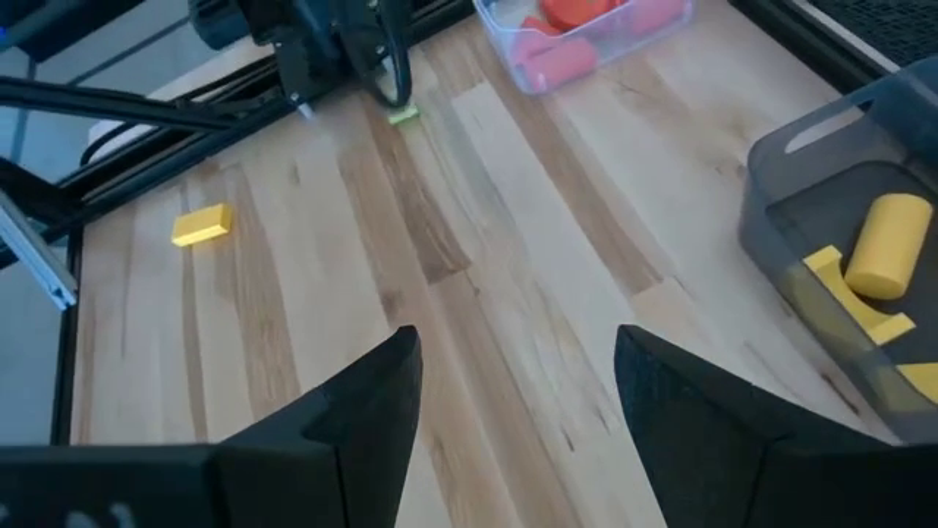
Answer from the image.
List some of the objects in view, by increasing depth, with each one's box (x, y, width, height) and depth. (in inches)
yellow cylinder: [844, 194, 90, 107]; 11.2 in
yellow arch block: [803, 245, 112, 101]; 11.3 in
clear plastic container: [739, 59, 199, 384]; 13.4 in
red block: [510, 16, 51, 50]; 16.3 in
clear plastic container: [473, 0, 220, 94]; 16.8 in
red block: [523, 38, 75, 54]; 17.1 in
yellow rectangular block: [171, 204, 61, 42]; 19.1 in
small green block: [388, 103, 31, 23]; 19.4 in

